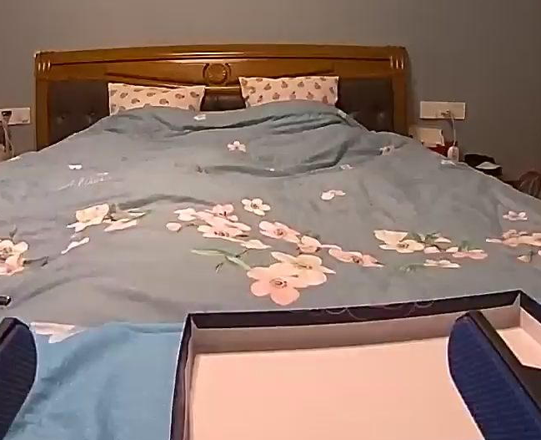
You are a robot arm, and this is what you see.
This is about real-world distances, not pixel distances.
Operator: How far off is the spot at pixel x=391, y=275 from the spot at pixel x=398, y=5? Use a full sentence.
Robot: distance from the spot at pixel x=398, y=5 to the spot at pixel x=391, y=275 is roughly 2.00 m
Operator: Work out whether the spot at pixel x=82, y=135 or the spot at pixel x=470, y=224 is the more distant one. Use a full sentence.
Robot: Comparing the spot at pixel x=82, y=135 with the spot at pixel x=470, y=224, the object at greater depth is the spot at pixel x=82, y=135.
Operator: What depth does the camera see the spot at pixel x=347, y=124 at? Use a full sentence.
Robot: The range from the camera to the spot at pixel x=347, y=124 is 2.07 m.
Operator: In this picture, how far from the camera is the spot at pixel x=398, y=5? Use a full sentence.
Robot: The estimated depth of the spot at pixel x=398, y=5 from the camera is 2.33 m.
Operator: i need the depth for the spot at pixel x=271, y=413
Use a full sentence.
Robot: Measured from the camera, the spot at pixel x=271, y=413 is 0.33 m away.
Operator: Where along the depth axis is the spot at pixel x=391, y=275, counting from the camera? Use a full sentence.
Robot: The spot at pixel x=391, y=275 has a depth from the camera of 0.74 m.
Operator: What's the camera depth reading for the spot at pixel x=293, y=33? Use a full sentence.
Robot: In camera coordinates, the spot at pixel x=293, y=33 has a depth of 2.35 m.
